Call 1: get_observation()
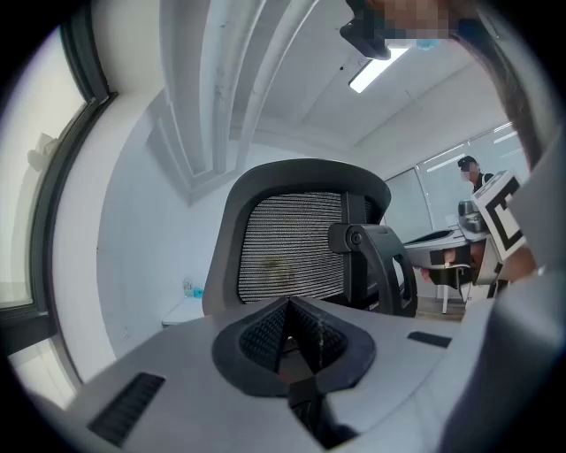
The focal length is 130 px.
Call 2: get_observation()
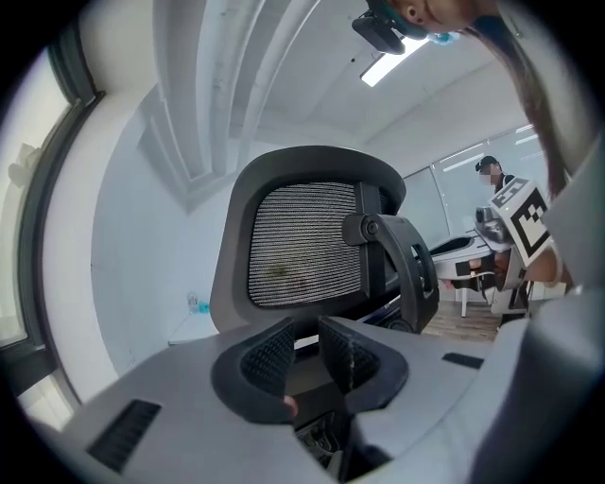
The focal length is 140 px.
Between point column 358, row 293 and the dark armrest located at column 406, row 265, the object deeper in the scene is point column 358, row 293.
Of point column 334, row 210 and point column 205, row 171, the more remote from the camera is point column 205, row 171.
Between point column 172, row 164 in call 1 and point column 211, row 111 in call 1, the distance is 406 mm.
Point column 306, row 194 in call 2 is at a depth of 135 mm.
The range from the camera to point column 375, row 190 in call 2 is 141 mm.
